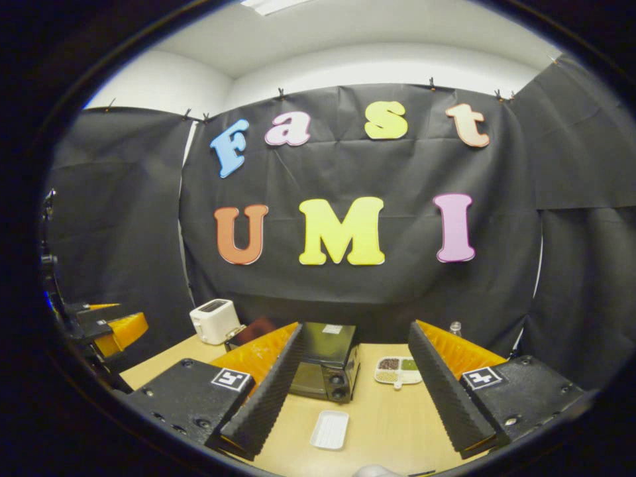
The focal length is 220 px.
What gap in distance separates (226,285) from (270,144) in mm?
774

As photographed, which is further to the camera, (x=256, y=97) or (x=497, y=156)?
(x=256, y=97)

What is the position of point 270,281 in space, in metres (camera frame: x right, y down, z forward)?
(-0.208, 0.209, 0.883)

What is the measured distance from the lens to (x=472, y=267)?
0.66 m

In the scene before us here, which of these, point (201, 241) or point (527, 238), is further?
point (201, 241)

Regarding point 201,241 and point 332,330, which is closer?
point 332,330

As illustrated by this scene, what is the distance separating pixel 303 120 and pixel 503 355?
64.82 inches

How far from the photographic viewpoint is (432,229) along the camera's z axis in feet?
2.30

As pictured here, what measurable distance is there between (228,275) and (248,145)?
70.1cm

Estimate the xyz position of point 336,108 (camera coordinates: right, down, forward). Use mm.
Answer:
(56, -662, 785)

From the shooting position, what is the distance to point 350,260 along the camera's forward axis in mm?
805

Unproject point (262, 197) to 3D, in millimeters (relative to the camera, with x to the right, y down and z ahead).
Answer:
(-247, -201, 884)

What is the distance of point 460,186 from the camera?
659 mm

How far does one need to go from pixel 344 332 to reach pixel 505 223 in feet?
2.55

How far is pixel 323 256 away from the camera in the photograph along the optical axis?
2.753ft

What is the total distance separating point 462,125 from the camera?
63.7cm

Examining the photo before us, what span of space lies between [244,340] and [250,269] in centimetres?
44.8

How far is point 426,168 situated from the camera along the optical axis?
703mm

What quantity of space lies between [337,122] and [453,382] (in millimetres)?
976

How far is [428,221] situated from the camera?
70.7 centimetres

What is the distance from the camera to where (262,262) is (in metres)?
0.89
